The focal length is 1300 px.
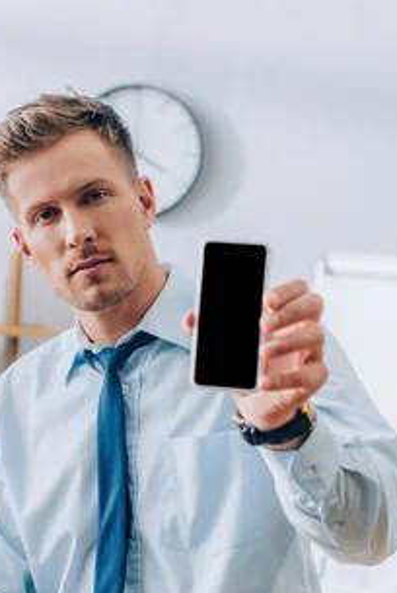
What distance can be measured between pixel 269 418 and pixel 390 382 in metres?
1.98

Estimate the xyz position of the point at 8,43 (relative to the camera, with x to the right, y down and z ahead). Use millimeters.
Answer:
(-526, -699, 3650)

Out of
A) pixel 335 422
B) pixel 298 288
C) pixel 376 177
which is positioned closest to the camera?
pixel 298 288

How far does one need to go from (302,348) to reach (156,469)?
386mm

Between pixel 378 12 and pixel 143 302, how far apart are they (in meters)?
2.26

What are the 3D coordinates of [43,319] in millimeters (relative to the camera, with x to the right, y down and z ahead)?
(-434, 66, 3656)

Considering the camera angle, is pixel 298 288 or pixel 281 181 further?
pixel 281 181

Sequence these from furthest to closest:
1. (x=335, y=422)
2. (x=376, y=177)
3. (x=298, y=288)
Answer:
(x=376, y=177), (x=335, y=422), (x=298, y=288)

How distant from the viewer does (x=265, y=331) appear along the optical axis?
1190 mm

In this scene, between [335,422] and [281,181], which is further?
[281,181]

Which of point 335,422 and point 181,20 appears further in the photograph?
point 181,20

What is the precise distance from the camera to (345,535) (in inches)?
52.4

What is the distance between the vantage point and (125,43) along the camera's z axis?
12.0 feet

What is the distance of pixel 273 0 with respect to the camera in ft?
12.0

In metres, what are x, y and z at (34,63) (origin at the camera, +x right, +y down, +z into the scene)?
(-0.46, -0.65, 3.65)

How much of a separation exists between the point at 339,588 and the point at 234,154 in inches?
49.3

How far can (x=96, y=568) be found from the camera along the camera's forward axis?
147cm

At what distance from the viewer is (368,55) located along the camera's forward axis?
3.65 meters

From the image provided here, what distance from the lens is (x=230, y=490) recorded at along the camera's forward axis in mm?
1474

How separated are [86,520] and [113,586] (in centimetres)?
10

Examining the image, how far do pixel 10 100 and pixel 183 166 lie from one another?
0.51 m

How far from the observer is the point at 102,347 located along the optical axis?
159 cm

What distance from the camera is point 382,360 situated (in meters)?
3.18
